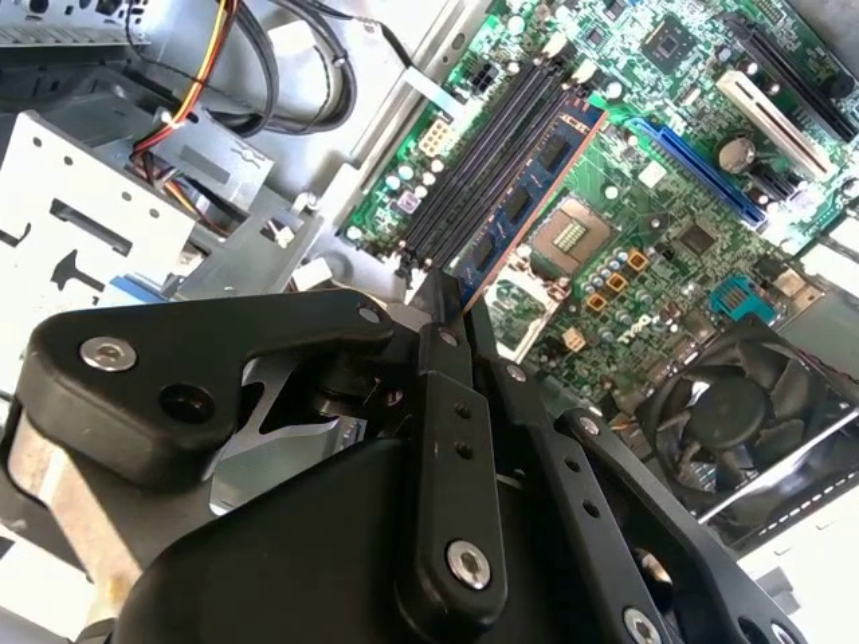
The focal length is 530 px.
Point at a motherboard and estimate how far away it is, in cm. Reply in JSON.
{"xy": [654, 228], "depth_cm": 33.3}
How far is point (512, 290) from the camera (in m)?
0.354
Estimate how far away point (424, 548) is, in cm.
6.2
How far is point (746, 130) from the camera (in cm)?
30.3
